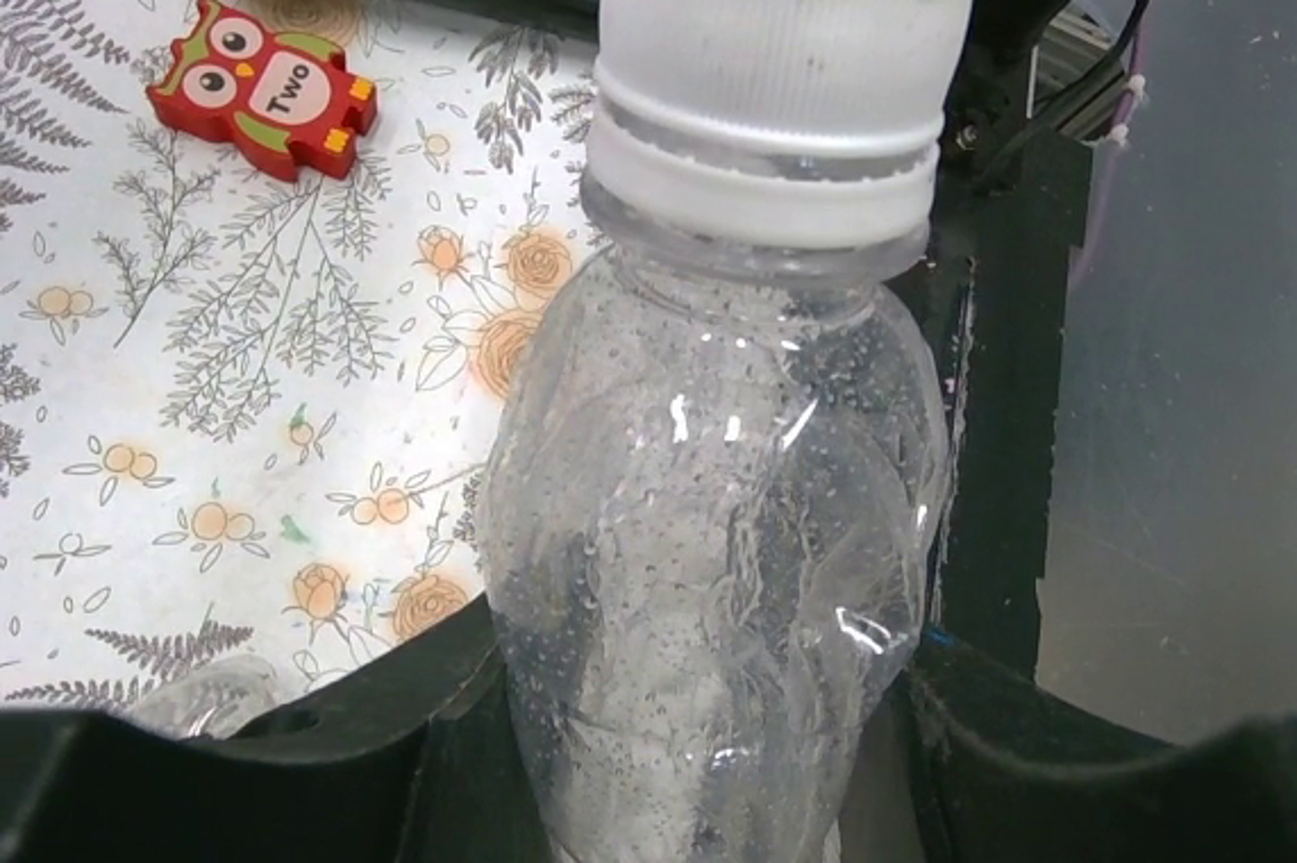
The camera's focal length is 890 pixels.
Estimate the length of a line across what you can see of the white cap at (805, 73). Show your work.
Real span ≈ 2.7 cm
Edges: (600, 51), (945, 89)
Span in the image = √((945 − 600)² + (89 − 51)²) = 347 px
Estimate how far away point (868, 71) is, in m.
0.06
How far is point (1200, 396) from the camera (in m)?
0.47
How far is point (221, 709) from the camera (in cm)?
29.6
